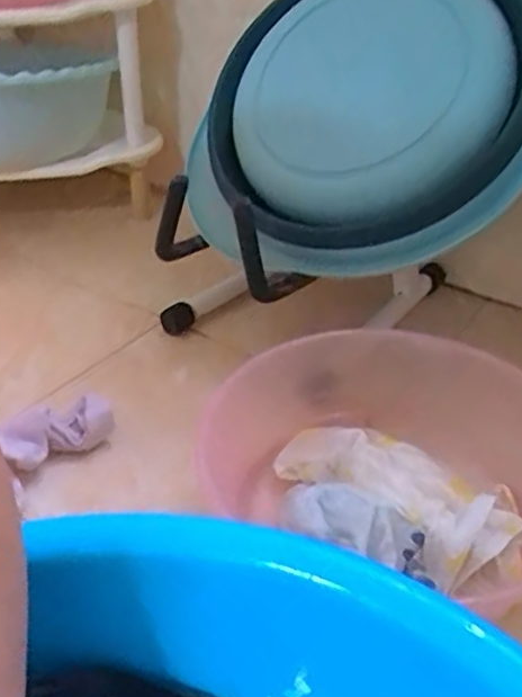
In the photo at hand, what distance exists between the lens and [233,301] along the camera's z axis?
2.986 ft

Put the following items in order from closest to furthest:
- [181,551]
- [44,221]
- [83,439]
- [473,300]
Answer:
1. [181,551]
2. [83,439]
3. [473,300]
4. [44,221]

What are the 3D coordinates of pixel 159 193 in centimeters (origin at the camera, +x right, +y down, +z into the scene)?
(-14.6, -22.3, 101.9)

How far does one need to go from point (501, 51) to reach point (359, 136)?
16.4cm

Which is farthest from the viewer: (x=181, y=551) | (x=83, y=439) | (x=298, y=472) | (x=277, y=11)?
(x=277, y=11)

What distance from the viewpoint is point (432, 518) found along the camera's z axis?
1.766 feet

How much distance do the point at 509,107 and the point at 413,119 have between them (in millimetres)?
99

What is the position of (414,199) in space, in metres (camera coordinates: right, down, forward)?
(0.148, -0.143, 0.677)

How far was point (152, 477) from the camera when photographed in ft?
2.11

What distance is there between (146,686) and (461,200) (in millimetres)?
482

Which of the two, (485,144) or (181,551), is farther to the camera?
(485,144)

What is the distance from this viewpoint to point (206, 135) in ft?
2.43

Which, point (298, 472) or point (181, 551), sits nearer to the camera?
point (181, 551)

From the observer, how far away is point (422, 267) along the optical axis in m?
0.86

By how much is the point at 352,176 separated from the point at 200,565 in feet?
1.54

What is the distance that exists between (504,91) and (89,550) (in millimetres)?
491

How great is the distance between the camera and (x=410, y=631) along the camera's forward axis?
1.077ft

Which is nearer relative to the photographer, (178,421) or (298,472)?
(298,472)

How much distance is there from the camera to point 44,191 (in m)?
1.07

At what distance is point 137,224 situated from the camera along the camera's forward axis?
101.0cm

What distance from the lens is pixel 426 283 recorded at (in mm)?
852

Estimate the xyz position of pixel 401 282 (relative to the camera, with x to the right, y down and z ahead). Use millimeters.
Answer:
(163, -77, 818)

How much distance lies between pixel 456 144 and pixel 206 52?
1.456 feet
